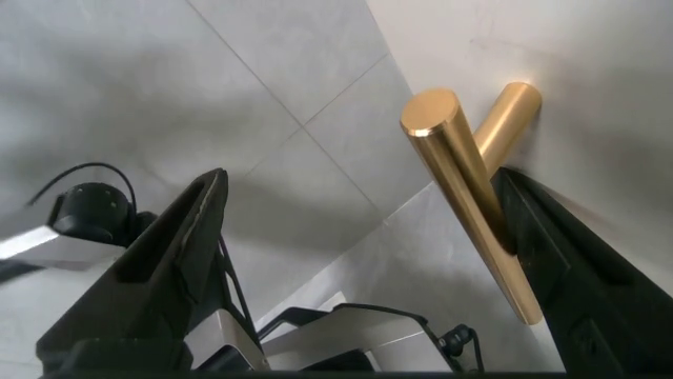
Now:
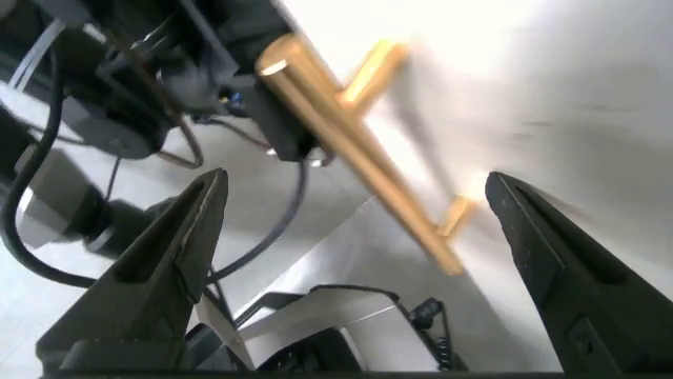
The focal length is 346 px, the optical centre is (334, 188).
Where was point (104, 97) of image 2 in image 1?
moved
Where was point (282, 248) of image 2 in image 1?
[302, 259]
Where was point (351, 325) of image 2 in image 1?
[377, 349]
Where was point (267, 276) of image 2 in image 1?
[286, 287]
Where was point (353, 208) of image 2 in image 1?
[380, 220]
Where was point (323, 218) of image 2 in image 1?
[348, 230]
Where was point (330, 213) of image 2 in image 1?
[356, 225]
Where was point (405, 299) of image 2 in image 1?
[433, 324]
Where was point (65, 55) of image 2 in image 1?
moved
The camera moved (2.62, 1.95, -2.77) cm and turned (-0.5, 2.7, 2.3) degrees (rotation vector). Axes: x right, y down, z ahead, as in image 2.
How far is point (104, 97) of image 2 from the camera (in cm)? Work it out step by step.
Match in image 1: it moved, so can't triangulate
Estimated depth ≈ 23.8 cm
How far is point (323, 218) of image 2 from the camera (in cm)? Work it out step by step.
Match in image 1: (348, 230)
Lens distortion: small
With the camera's turn undone = (348, 230) rotated by (0.5, -2.7, -2.3) degrees = (333, 227)
Disparity in x = 333 - 323 = 10 px
Pixels from centre = 333 - 334 = -1 px
Depth = (focal length * move right - pixels from centre * move ahead) / disparity = (346 * 2.62 - (-1) * (-2.77)) / 10 = (906.52 - 2.77) / 10 = 903.75 / 10 = 90.4 cm
